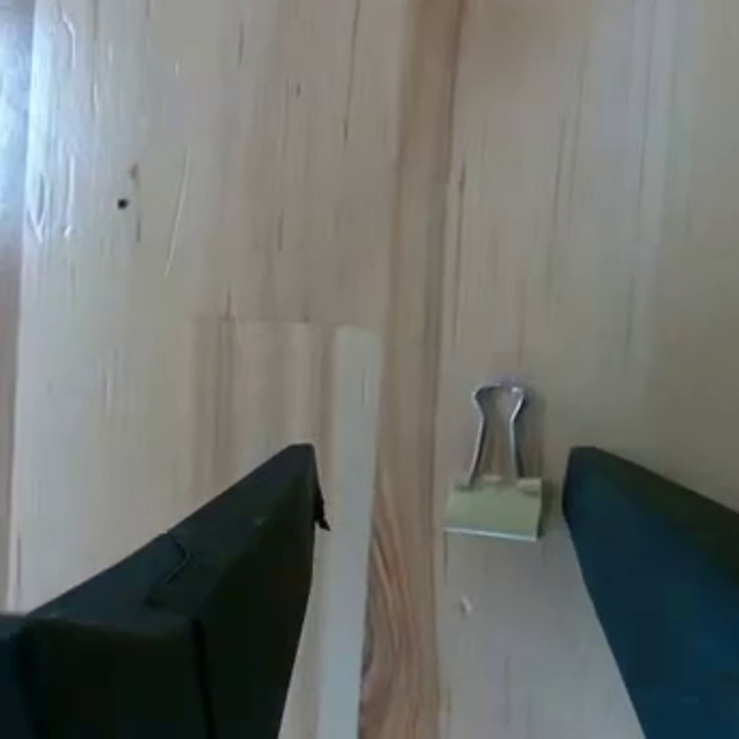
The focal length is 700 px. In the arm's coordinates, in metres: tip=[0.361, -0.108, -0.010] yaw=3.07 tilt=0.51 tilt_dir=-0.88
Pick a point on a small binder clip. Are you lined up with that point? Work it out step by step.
Small binder clip: pixel (491, 510)
Where the gripper would land: (471, 473)
Offset right in the picture ≈ 0.003 m
Offset up in the picture ≈ -0.006 m
Picture right, in the arm's axes = (cos(yaw), sin(yaw)) = (cos(3.07), sin(3.07)) = (-0.997, 0.072)
Picture up, in the arm's axes = (-sin(yaw), cos(yaw)) = (-0.072, -0.997)
Move = offset right × picture right + offset up × picture up = 0.003 × (-0.997, 0.072) + (-0.006) × (-0.072, -0.997) = (-0.003, 0.006) m
Goal = tip + move = (0.361, -0.108) + (-0.003, 0.006) = (0.358, -0.102) m
Length of the move = √((-0.003)² + 0.006²) = 0.007 m
Lined up (within 0.02 m)? 0.007 < 0.02, so yes
